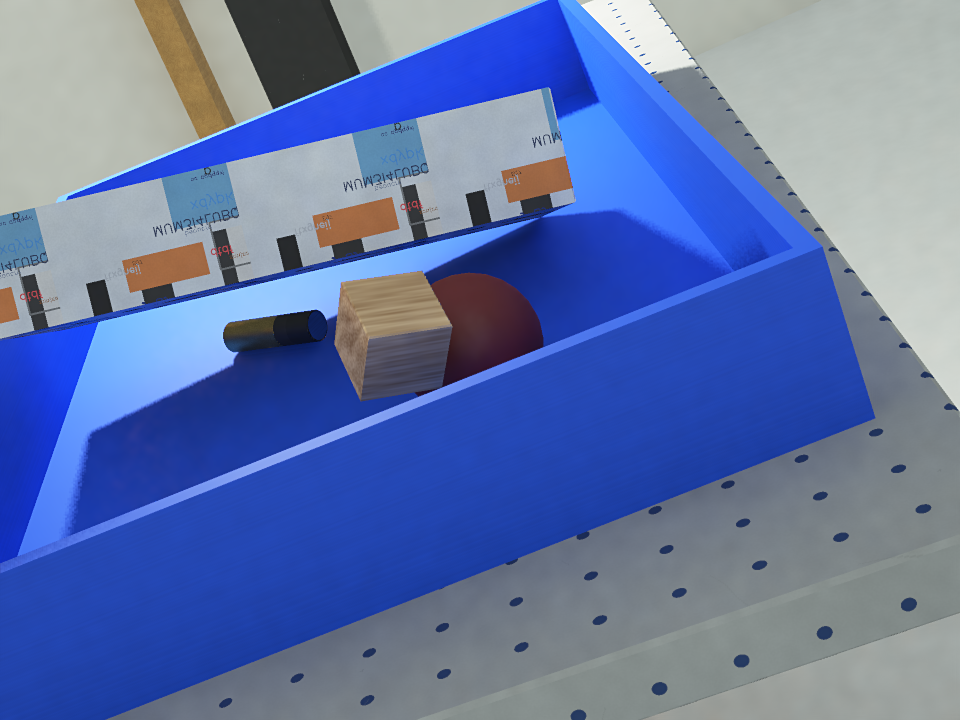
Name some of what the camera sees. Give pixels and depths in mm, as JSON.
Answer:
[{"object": "battery", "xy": [275, 331], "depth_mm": 883}]

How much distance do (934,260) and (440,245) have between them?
1706 millimetres

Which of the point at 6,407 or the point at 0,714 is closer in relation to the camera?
the point at 0,714

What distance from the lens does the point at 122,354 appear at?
992 mm

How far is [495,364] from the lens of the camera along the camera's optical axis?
0.675m

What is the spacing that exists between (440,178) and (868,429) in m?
0.243

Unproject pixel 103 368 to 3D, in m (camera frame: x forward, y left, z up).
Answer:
(0.981, 0.239, -0.005)

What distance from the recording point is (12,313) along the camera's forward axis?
28.35 inches

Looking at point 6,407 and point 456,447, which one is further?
point 6,407

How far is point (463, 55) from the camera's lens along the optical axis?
1.116 meters

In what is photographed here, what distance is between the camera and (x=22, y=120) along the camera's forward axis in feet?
12.155

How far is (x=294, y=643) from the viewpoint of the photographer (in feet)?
1.976

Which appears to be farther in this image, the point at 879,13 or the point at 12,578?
the point at 879,13

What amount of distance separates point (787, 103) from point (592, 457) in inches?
116.63

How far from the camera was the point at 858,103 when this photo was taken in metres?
3.247

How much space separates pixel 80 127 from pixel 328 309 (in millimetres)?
2998

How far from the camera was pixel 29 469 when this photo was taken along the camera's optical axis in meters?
0.834

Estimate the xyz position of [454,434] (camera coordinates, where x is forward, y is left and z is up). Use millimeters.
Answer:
(576, 10, -28)
